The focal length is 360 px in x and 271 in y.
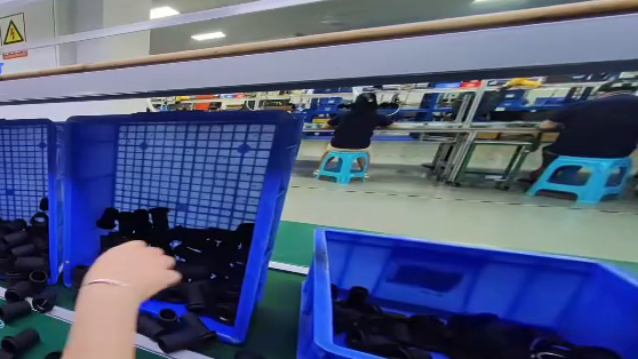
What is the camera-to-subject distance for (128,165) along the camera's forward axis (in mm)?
749

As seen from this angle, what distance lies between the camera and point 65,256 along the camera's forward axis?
0.63m

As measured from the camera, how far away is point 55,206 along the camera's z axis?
61.1 cm

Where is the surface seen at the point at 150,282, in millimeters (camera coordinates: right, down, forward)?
(-126, 132, 350)

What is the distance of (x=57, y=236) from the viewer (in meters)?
0.62

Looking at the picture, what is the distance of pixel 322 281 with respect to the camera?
65.6 centimetres

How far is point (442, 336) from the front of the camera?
81.7 centimetres

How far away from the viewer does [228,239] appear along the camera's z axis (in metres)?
0.76

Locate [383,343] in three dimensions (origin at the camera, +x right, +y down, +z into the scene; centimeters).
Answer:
(9.9, 34.1, 75.0)

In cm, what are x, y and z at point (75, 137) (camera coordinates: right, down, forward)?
(-36.3, -11.9, 60.2)

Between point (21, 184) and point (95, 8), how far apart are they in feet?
5.50

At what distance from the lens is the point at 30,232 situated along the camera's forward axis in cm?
66.1

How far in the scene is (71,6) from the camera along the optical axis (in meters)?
1.76
